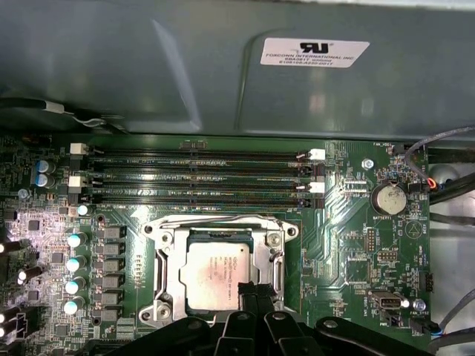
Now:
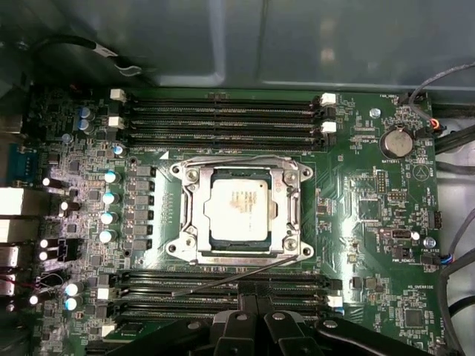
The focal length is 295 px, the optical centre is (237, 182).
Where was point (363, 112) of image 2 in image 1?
[354, 163]
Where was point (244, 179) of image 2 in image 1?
[223, 243]
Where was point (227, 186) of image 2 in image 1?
[205, 250]
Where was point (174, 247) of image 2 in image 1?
[147, 314]
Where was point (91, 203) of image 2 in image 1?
[55, 267]
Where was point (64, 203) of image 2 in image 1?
[23, 272]
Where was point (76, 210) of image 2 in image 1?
[38, 275]
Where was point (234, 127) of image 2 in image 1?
[212, 181]
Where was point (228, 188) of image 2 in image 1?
[205, 252]
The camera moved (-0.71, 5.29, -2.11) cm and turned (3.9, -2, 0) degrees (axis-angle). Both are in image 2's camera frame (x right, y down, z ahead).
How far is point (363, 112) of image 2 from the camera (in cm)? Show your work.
Match in image 1: (354, 163)
Lens distortion: small
With the camera's turn undone = (354, 163) rotated by (-3.9, 2, 0) degrees = (366, 183)
Disparity in y = 183 - 112 = 71 px
Pixels from centre = 183 - 182 = 1 px
Depth = (focal length * move down - pixels from centre * move ahead) / disparity = (295 * 5.29 - 1 * (-2.11)) / 71 = (1560.55 - (-2.11)) / 71 = 1562.66 / 71 = 22.0 cm
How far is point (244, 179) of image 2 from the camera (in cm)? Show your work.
Match in image 1: (223, 243)
Lens distortion: small
With the camera's turn undone = (223, 243) rotated by (-3.9, 2, 0) degrees = (233, 264)
Disparity in y = 264 - 179 = 85 px
Pixels from centre = 264 - 182 = 82 px
Depth = (focal length * move down - pixels from centre * move ahead) / disparity = (295 * 5.29 - 82 * (-2.11)) / 85 = (1560.55 - (-173.02)) / 85 = 1733.57 / 85 = 20.4 cm
